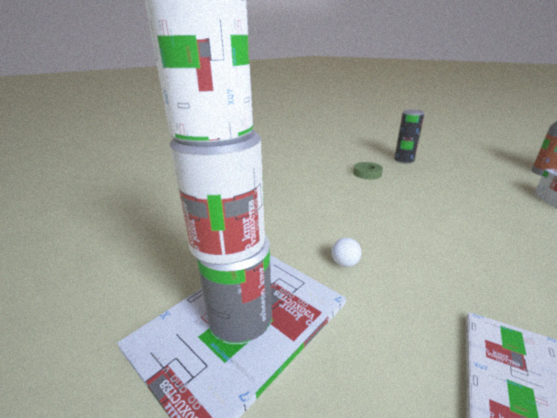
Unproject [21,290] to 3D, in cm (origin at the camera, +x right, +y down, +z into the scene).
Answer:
(-35.5, 11.2, 42.0)

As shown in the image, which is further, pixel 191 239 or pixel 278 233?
pixel 278 233

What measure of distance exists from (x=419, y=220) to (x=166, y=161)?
66.6 centimetres

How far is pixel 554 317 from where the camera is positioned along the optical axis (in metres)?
0.368

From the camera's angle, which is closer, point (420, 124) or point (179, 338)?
point (179, 338)

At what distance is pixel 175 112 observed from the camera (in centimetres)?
21.5

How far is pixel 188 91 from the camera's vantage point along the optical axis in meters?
0.203

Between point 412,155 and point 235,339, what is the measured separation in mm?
685

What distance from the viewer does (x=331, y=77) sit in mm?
2663

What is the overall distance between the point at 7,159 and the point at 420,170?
116.2 centimetres

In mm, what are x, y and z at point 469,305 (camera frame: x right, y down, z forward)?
(243, 122, 387)

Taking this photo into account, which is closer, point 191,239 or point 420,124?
point 191,239

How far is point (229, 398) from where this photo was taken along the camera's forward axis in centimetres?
28.0

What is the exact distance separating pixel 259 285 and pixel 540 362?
0.962ft

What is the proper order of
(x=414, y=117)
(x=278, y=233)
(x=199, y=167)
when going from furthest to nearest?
(x=414, y=117), (x=278, y=233), (x=199, y=167)

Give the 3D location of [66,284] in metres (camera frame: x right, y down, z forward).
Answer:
(-0.299, 0.106, 0.429)

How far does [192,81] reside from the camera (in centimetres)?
20.0

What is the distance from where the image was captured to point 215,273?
280mm

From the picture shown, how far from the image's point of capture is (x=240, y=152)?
0.751ft

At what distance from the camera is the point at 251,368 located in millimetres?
305

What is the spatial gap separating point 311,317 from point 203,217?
7.61 inches

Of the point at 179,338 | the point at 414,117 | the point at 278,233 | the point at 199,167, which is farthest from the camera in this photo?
the point at 414,117

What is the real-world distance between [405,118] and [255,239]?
653 mm
